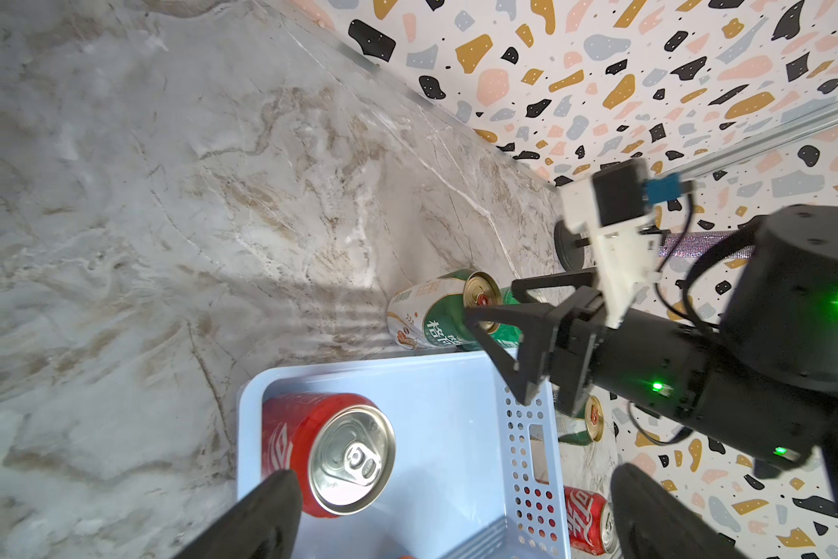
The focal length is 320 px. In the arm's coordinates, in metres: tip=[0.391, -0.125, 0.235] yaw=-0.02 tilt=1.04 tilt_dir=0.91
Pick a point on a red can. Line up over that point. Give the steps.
Red can: at (327, 434)
Going straight down, the gripper lands at: (307, 449)
Error right in the picture ≈ 0.010 m
Error up in the picture ≈ 0.006 m
Picture right, in the arm's axes = (cos(yaw), sin(yaw)) = (cos(-0.02), sin(-0.02)) = (1.000, -0.020)
Picture up, in the arm's axes = (-sin(yaw), cos(yaw)) = (0.020, 1.000)
Move = error right * picture right + error up * picture up = 0.010 * (1.000, -0.020) + 0.006 * (0.020, 1.000) = (0.010, 0.006) m
New position = tip + move = (0.391, -0.125) + (0.010, 0.006) = (0.401, -0.119) m
Distance to move = sqrt(0.010^2 + 0.006^2) = 0.012 m
Lined up to begin with (within 0.02 m)? 0.012 < 0.02, so yes
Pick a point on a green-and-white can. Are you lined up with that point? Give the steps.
Green-and-white can: at (426, 308)
Going straight down, the gripper lands at: (307, 449)
Error right in the picture ≈ 0.109 m
Error up in the picture ≈ 0.099 m
Picture right, in the arm's axes = (cos(yaw), sin(yaw)) = (cos(-0.02), sin(-0.02)) = (1.000, -0.020)
Picture up, in the arm's axes = (-sin(yaw), cos(yaw)) = (0.020, 1.000)
Move = error right * picture right + error up * picture up = 0.109 * (1.000, -0.020) + 0.099 * (0.020, 1.000) = (0.111, 0.097) m
New position = tip + move = (0.391, -0.125) + (0.111, 0.097) = (0.502, -0.028) m
Distance to move = sqrt(0.111^2 + 0.097^2) = 0.147 m
Lined up (within 0.02 m)? 0.147 >= 0.02, so no
